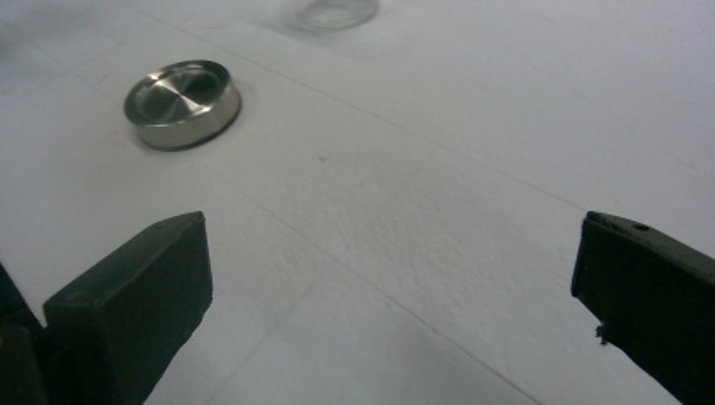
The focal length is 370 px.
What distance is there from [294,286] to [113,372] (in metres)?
0.117

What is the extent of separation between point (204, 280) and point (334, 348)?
0.087 metres

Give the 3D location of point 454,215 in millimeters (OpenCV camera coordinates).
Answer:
(50, 7, 187)

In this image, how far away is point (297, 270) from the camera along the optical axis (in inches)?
6.97

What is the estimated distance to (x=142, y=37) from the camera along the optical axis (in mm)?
330

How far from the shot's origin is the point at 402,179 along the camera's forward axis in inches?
8.03

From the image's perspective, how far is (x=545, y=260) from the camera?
0.168 metres

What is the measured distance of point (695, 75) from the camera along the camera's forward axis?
0.232 m

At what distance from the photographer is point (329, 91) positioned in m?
0.256

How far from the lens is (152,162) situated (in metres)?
0.231

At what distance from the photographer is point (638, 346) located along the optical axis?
0.238 feet

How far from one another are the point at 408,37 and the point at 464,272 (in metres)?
0.201

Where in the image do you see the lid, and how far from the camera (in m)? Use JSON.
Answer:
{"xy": [182, 102], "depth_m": 0.237}

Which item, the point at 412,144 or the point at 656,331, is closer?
the point at 656,331

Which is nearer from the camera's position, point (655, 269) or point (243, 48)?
point (655, 269)

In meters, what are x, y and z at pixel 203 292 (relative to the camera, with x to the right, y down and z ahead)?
(-0.035, 0.020, 0.082)

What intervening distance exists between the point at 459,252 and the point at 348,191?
6.7 cm

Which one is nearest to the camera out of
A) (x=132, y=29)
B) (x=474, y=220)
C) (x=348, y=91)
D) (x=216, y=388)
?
(x=216, y=388)
